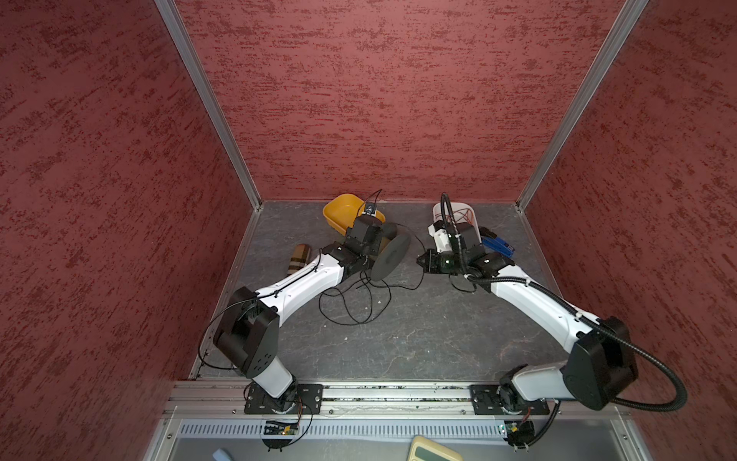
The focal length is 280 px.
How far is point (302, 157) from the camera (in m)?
1.09
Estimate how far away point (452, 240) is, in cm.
66.4
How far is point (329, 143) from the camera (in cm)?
104.3
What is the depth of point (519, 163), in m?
1.11
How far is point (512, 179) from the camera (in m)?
1.17
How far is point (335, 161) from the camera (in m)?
1.09
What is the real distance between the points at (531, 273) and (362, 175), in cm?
74.6
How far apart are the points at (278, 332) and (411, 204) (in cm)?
87.7
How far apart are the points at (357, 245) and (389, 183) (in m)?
0.59
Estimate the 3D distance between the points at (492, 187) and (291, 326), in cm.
96.9
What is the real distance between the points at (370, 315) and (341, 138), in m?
0.64
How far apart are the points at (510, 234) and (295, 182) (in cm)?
92.7
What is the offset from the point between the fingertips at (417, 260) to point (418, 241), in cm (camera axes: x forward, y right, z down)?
-0.3, 0.1, -5.9
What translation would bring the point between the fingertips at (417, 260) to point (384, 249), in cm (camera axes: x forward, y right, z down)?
1.3, -10.2, -3.4
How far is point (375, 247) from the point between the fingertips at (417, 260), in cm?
14.1
